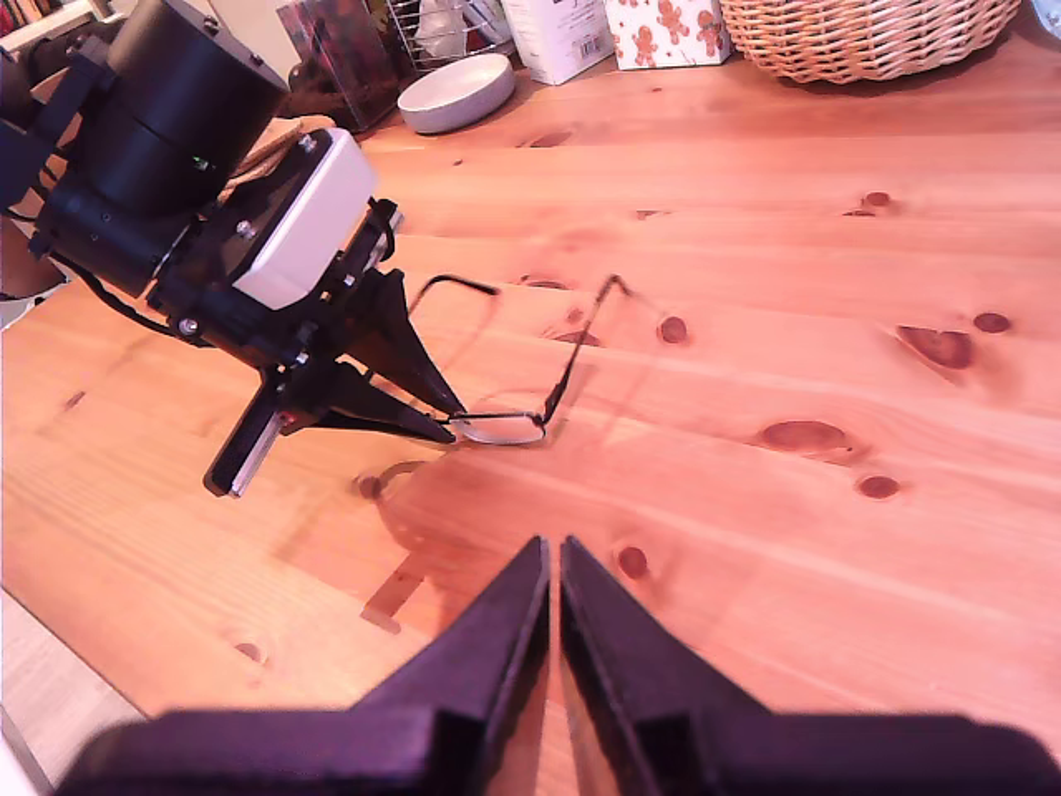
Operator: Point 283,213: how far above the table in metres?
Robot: 0.167
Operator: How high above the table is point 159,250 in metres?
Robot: 0.164
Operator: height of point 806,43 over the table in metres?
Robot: 0.041
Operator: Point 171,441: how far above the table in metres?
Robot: 0.000
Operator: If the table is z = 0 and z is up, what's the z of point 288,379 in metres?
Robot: 0.094
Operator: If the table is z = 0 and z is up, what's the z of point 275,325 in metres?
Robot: 0.117
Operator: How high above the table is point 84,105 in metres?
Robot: 0.217
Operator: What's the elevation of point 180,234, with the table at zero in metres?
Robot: 0.165
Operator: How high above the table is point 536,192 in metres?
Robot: 0.000
